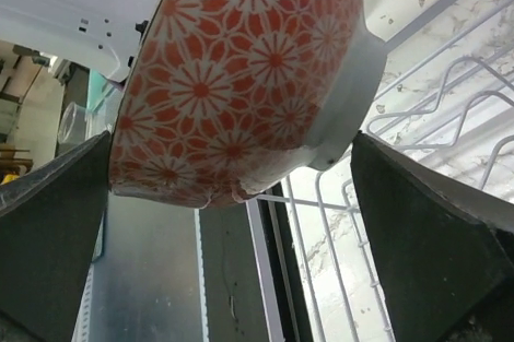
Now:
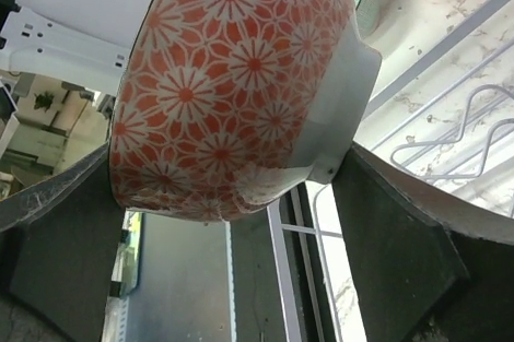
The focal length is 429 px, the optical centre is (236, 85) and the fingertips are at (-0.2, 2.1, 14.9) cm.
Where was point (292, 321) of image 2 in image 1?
[268, 285]
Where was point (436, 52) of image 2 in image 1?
[414, 26]
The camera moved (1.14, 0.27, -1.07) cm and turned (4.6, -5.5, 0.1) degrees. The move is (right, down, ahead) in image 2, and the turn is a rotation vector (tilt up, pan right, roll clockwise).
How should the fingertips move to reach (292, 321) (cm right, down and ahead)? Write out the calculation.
Match in image 1: (268, 285)
Lens distortion: small
With the camera's turn undone = (268, 285) rotated by (-4.6, 5.5, -0.1) degrees = (313, 331)
Parallax in x = 313 − 292 = 21 px
Pixels from centre = 313 − 236 = 77 px
Depth = (focal length × move right − pixels from centre × move ahead) / parallax = (429 × 1.14 − 77 × (-1.07)) / 21 = (489.06 − (-82.39)) / 21 = 571.45 / 21 = 27.2 cm
Right of the camera ≈ 3.6 cm
Down from the camera ≈ 15.2 cm
Offset = (right, down, depth) − fingertips = (3.6, 15.2, 27.2) − (-0.2, 2.1, 14.9) = (3.8, 13.1, 12.3) cm
Is that point where the fingertips would close? no
